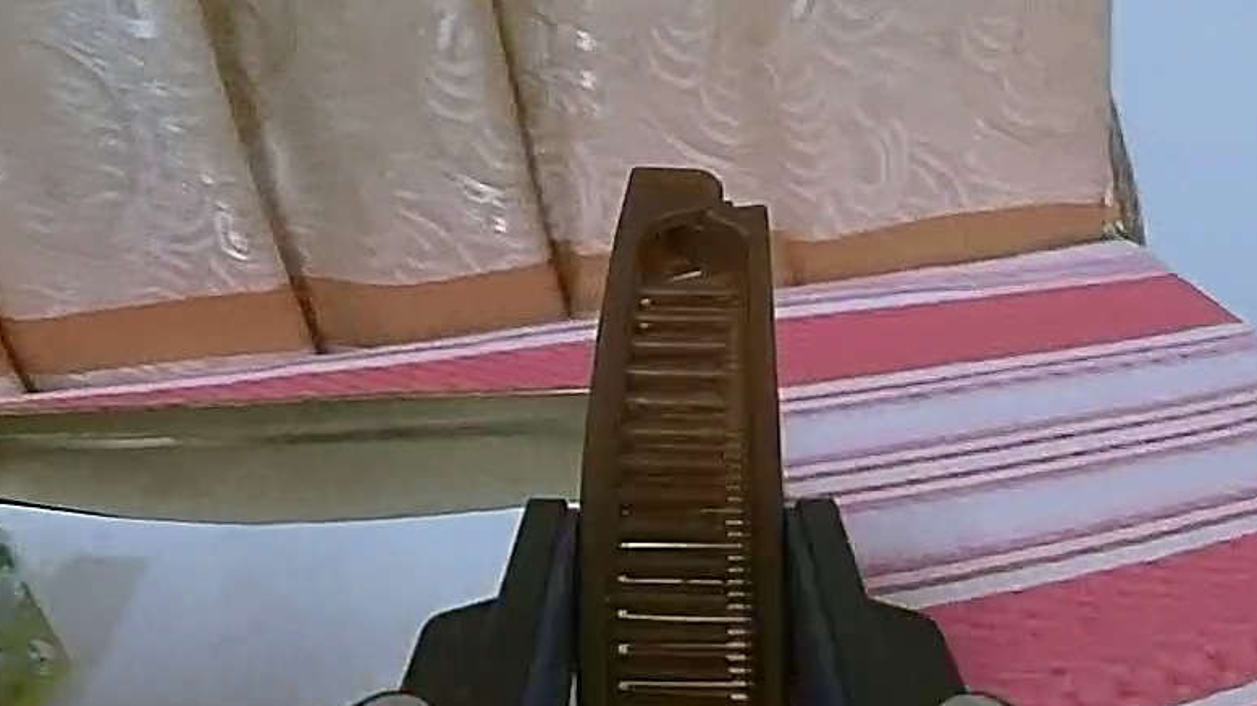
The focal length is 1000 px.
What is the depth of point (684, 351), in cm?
13.2
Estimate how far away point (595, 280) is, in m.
0.415
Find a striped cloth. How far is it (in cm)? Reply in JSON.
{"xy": [1159, 542], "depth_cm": 25.7}
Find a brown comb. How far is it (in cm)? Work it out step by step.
Pixel: (682, 490)
Edge pixels: (582, 509), (781, 505)
Size in the image = sqrt((781 - 582)**2 + (509 - 505)**2) = 199 px
Physical size ~ 2.4 cm
Distance = focal length * physical size / size in the image = 1000 * 2.4 / 199 = 12.1 cm
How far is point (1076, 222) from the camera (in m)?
0.445
